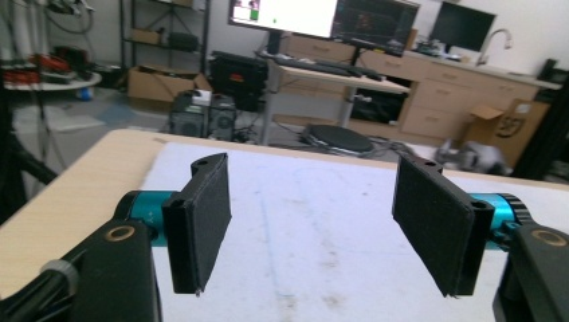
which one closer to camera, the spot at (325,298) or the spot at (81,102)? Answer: spot at (325,298)
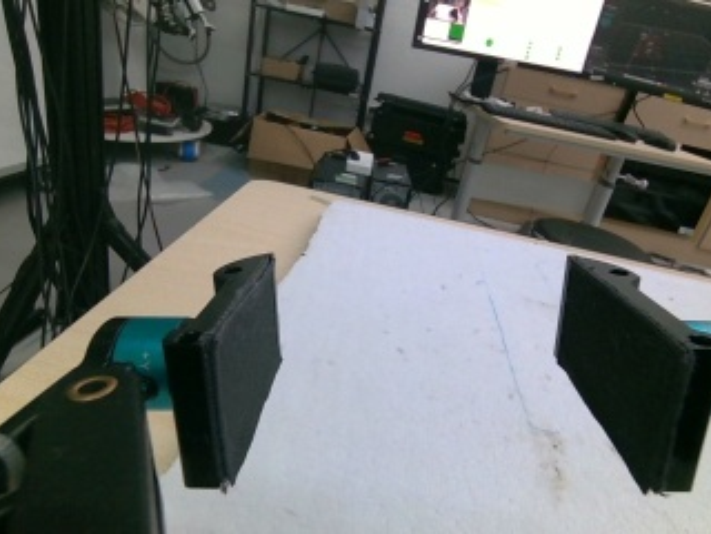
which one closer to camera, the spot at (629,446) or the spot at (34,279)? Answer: spot at (629,446)
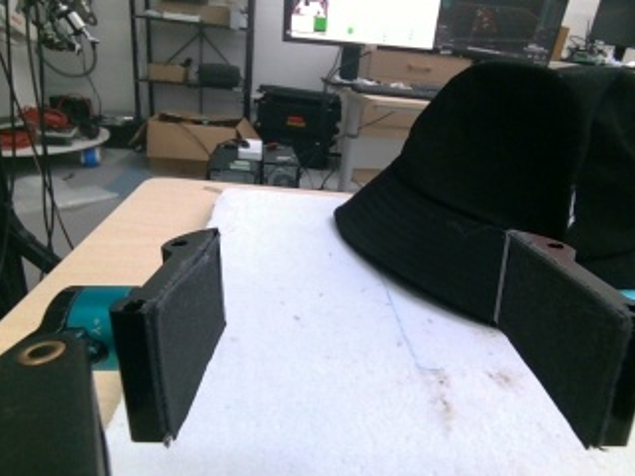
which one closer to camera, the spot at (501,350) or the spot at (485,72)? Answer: spot at (501,350)
